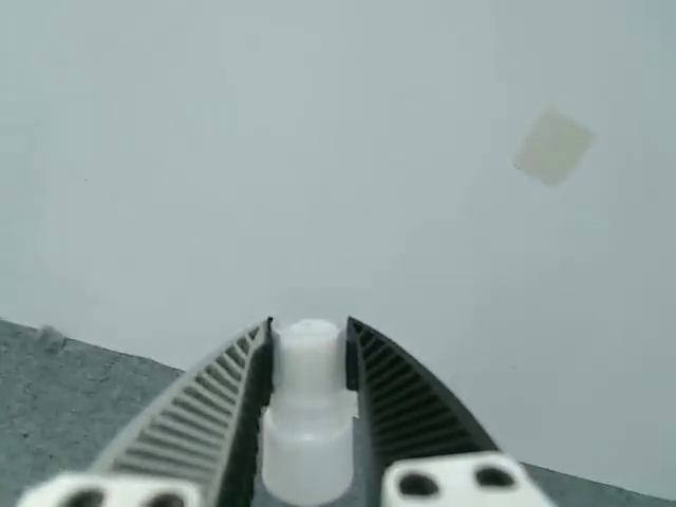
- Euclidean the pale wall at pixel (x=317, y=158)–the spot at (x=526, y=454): 17 inches
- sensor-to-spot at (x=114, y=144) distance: 17 inches
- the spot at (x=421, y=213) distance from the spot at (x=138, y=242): 11 inches
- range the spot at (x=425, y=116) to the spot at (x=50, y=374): 16 inches
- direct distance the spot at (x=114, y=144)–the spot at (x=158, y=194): 2 inches
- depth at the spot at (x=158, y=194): 18 inches
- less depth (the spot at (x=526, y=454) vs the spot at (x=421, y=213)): The spot at (x=421, y=213)
